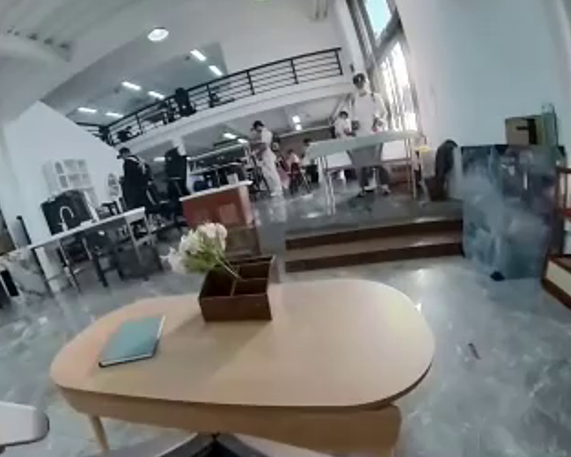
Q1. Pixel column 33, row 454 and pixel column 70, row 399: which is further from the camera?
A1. pixel column 33, row 454

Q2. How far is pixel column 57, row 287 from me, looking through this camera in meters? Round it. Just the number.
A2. 3.1

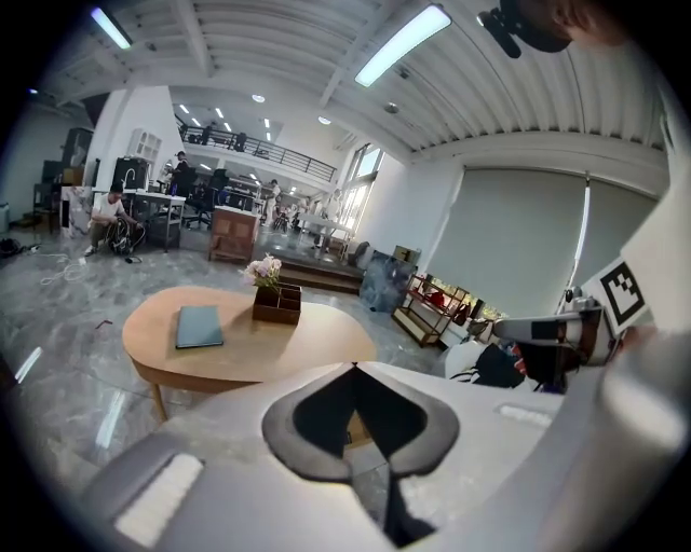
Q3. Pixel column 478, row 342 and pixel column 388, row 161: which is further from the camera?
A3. pixel column 388, row 161

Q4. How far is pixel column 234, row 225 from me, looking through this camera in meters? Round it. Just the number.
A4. 1.9

